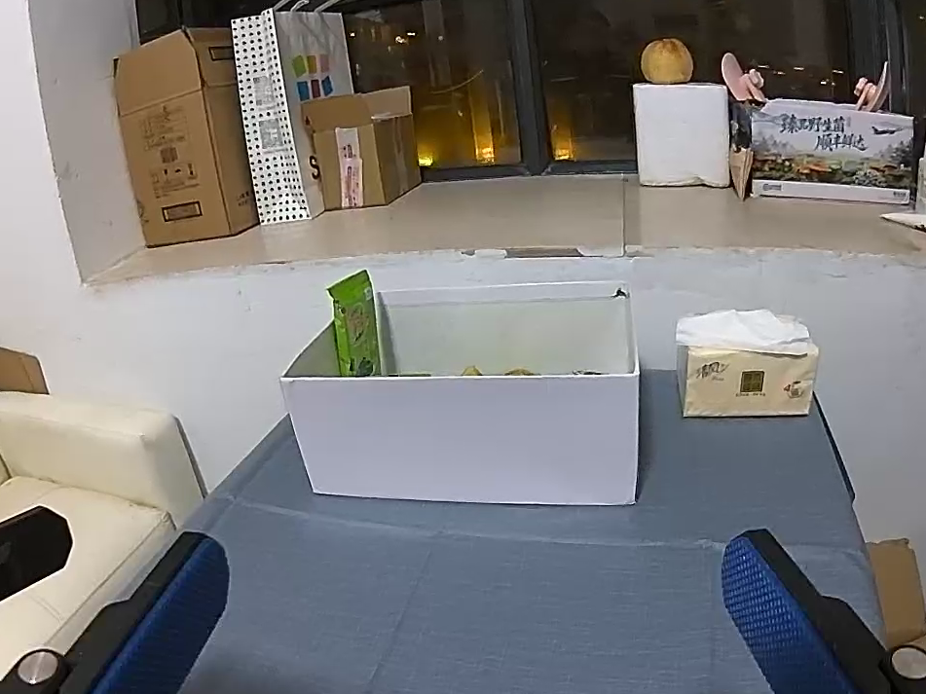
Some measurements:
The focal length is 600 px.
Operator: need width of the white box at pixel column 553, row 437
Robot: 27.8 cm
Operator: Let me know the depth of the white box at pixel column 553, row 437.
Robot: 44.4 cm
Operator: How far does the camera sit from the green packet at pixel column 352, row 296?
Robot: 57.7 cm
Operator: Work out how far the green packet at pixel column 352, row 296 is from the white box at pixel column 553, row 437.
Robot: 25.3 cm
